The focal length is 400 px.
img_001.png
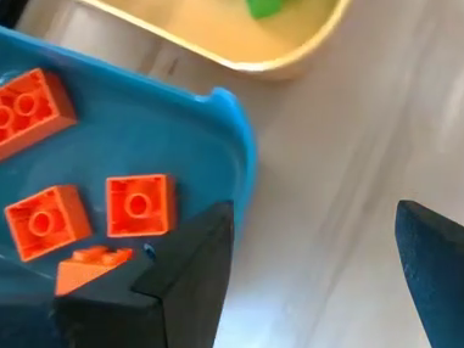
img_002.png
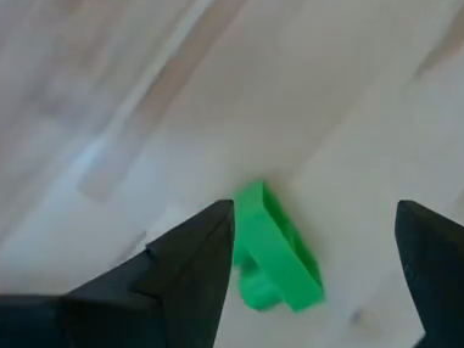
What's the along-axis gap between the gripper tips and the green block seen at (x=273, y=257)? 6.5 centimetres
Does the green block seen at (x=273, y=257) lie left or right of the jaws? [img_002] left
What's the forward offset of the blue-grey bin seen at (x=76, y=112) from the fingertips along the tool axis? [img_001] 13.8 centimetres
